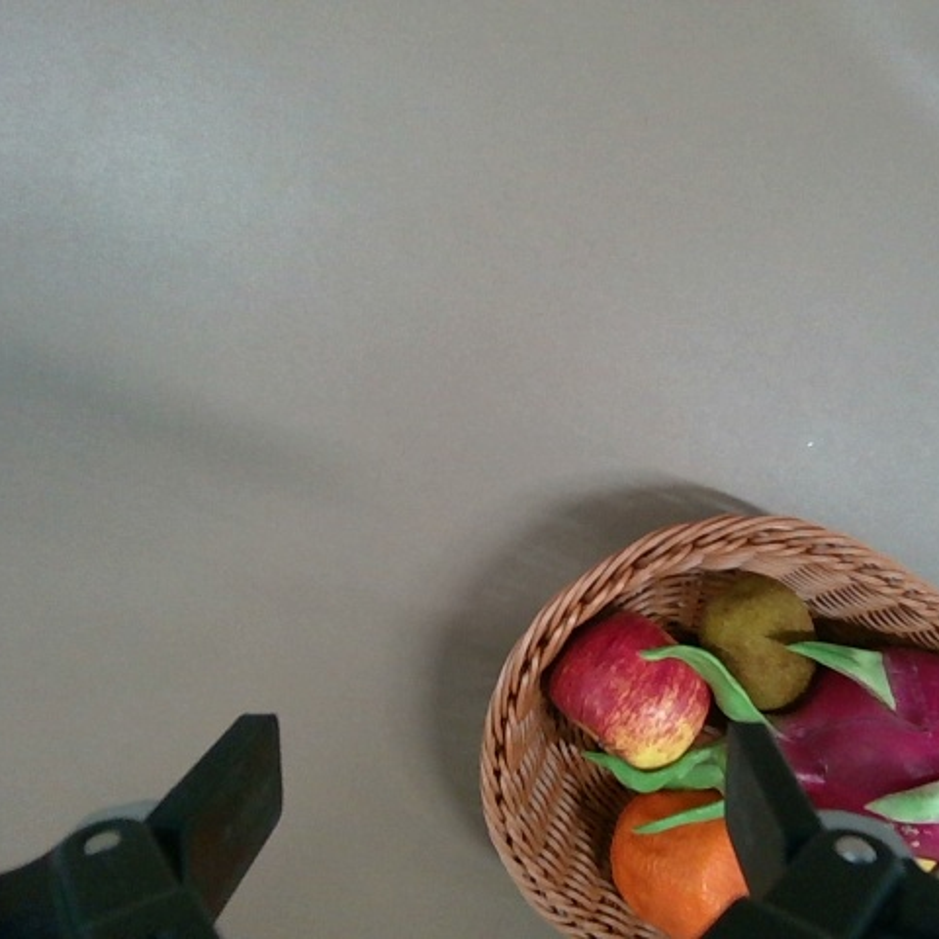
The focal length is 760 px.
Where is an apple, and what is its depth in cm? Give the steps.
Pixel: (644, 709)
Opposite edges: (572, 636), (693, 739)
Size in the image = √((693 - 572)² + (739 - 636)²) = 159 px
Real size ≈ 7.1 cm
Distance = focal length × real size / size in the image = 760 × 7.1 / 159 = 33.9 cm
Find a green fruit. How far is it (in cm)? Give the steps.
Pixel: (756, 617)
Opposite edges: (726, 593), (807, 686)
Size in the image = √((807 - 726)² + (686 - 593)²) = 123 px
Real size ≈ 5.9 cm
Distance = focal length × real size / size in the image = 760 × 5.9 / 123 = 36.5 cm
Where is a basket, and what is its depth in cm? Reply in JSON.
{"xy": [552, 806], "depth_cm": 38.8}
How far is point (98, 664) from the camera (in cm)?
39.2
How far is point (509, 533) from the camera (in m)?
0.401
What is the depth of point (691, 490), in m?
0.407
